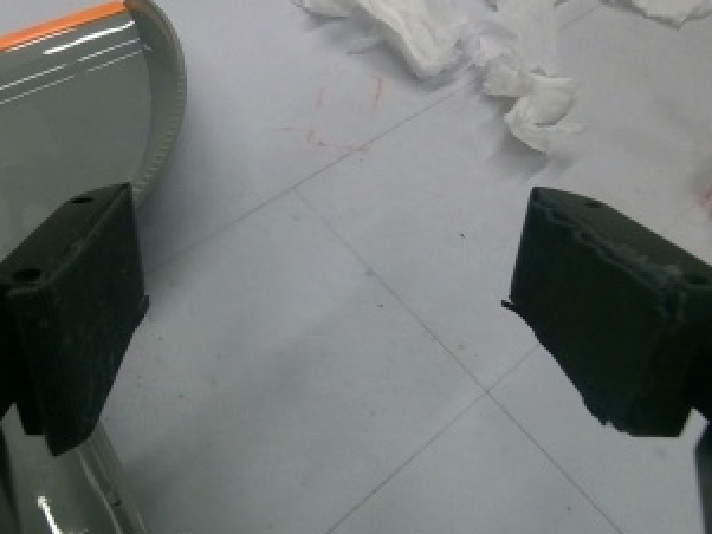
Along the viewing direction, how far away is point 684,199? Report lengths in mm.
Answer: Roughly 199 millimetres from the viewpoint.
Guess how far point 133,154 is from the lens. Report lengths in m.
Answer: Point 133,154 sits about 0.182 metres away.
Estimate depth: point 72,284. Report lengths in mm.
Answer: Point 72,284 sits about 73 millimetres away.
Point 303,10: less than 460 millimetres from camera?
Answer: Yes
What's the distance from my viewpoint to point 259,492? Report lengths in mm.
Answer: Approximately 133 millimetres.
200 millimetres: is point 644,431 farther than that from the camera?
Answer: No
